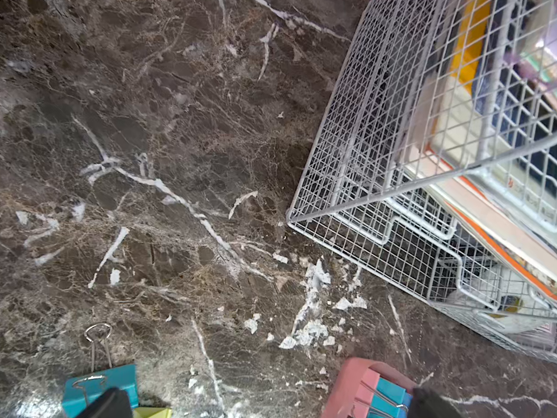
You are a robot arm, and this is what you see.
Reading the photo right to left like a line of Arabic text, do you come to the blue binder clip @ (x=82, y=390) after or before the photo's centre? after
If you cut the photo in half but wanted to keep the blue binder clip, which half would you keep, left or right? left
